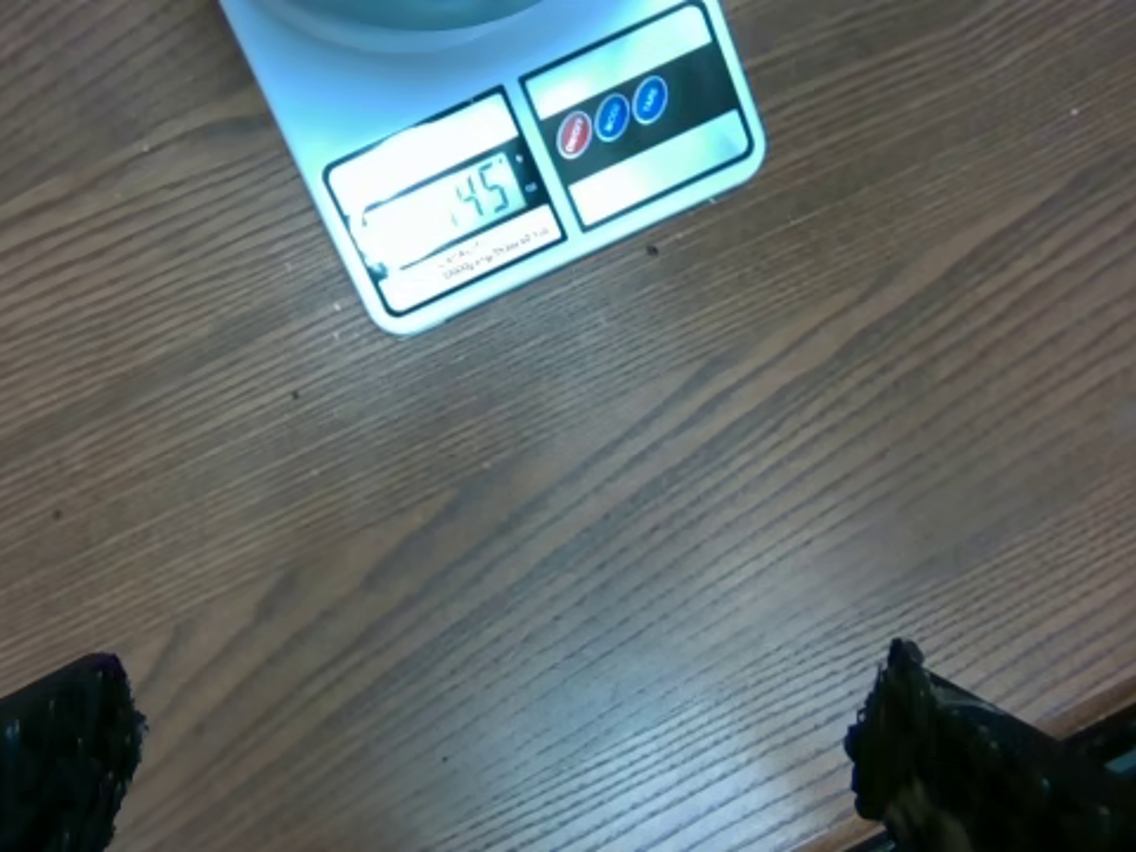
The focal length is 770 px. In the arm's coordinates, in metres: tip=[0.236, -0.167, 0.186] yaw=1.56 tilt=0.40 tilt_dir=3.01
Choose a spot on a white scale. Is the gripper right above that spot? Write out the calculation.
White scale: at (502, 145)
Where the gripper would land: (482, 486)
Gap right in the image: about 0.006 m
Gap up in the image: about 0.120 m
Image right, in the arm's axes = (cos(yaw), sin(yaw)) = (cos(1.56), sin(1.56)) = (0.011, 1.000)
Image up, in the arm's axes = (-sin(yaw), cos(yaw)) = (-1.000, 0.011)
Move = gap right * image right + gap up * image up = 0.006 * (0.011, 1.000) + 0.120 * (-1.000, 0.011) = (-0.120, 0.007) m
New position = tip + move = (0.236, -0.167) + (-0.120, 0.007) = (0.116, -0.160) m
Length of the move = sqrt((-0.120)^2 + 0.007^2) = 0.120 m
Lined up (within 0.02 m)? 0.120 >= 0.02, so no
